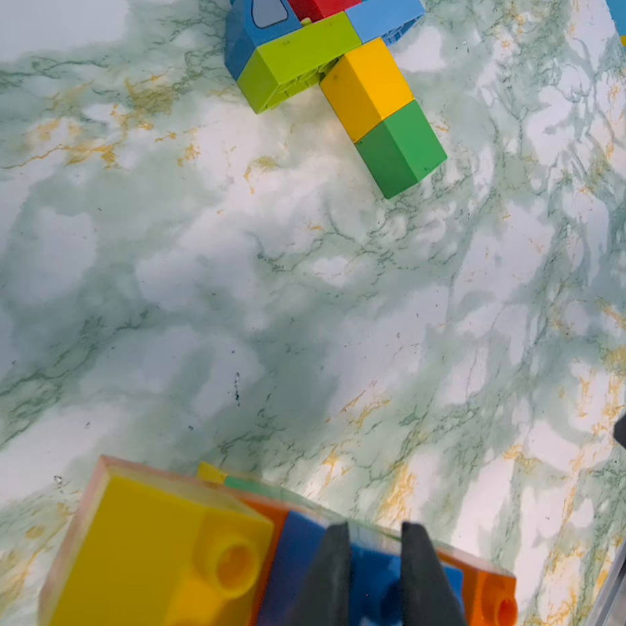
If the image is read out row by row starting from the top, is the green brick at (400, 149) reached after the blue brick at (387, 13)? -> Yes.
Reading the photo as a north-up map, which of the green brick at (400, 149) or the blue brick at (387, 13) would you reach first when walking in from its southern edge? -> The green brick.
